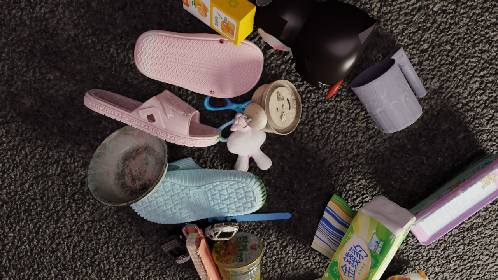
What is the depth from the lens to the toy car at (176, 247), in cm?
69.7
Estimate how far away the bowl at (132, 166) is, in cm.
62.9
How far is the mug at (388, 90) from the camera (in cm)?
63.1
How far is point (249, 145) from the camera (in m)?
0.64
